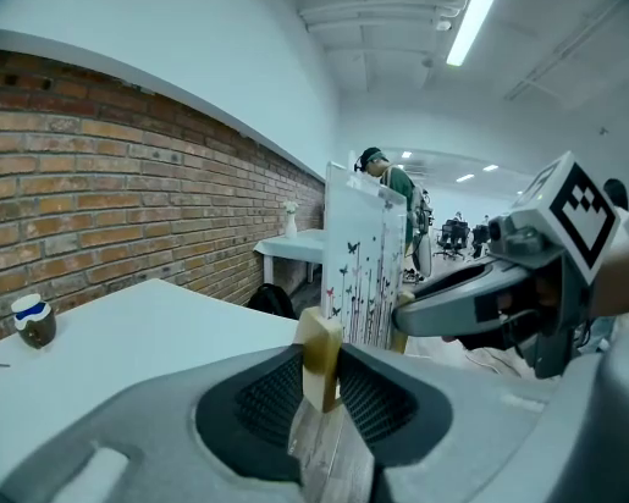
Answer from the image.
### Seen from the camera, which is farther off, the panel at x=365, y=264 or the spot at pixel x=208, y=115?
The spot at pixel x=208, y=115

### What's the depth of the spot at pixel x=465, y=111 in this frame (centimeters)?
Roughly 198.2 cm

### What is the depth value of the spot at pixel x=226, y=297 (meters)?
Roughly 1.049 m

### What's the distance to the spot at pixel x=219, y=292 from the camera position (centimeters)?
Roughly 98.9 cm

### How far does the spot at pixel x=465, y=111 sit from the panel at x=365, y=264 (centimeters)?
Roughly 374.2 cm

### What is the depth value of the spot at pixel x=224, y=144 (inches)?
Roughly 34.4 in

